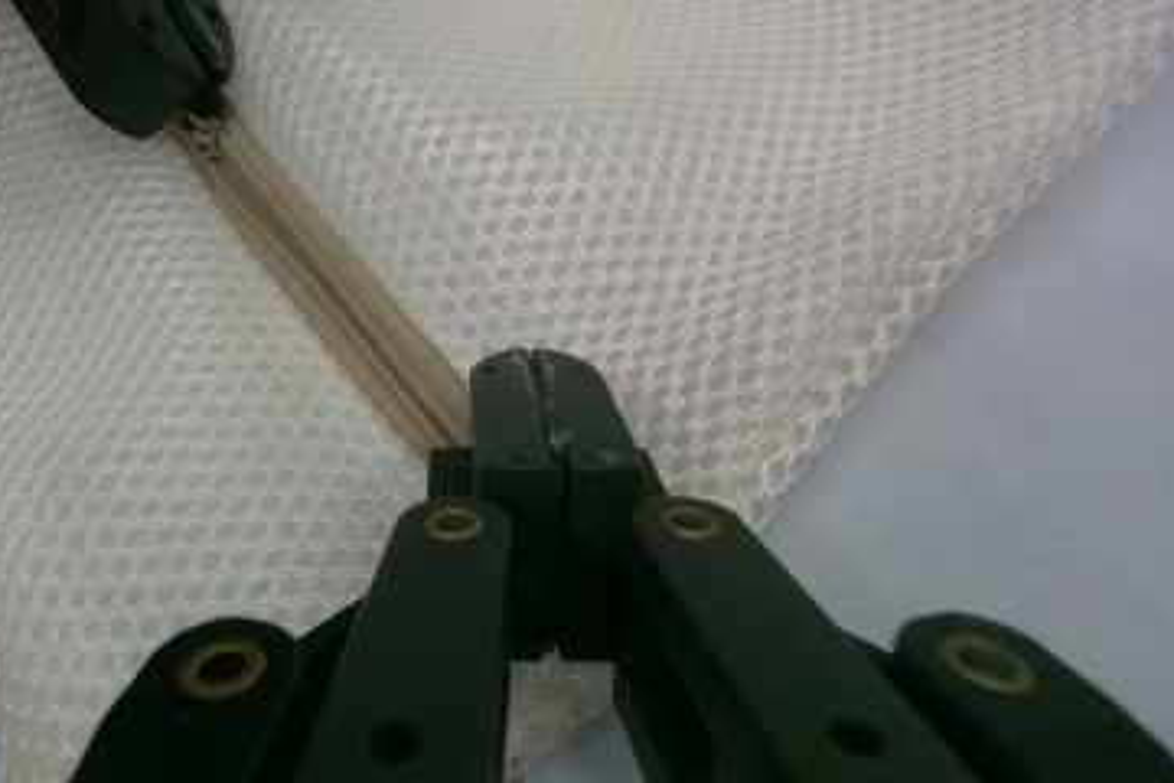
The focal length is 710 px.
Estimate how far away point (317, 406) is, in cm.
10.2
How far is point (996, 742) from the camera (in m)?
0.048
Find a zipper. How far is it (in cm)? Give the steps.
Location: (399, 370)
Edge pixels: (295, 303), (352, 254)
Size in pixels = √((352 - 295)² + (303 - 254)²) = 75 px
Physical size ≈ 1.2 cm
Depth = focal length × physical size / size in pixels = 710 × 1.2 / 75 = 11.4 cm
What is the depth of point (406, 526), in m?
0.068
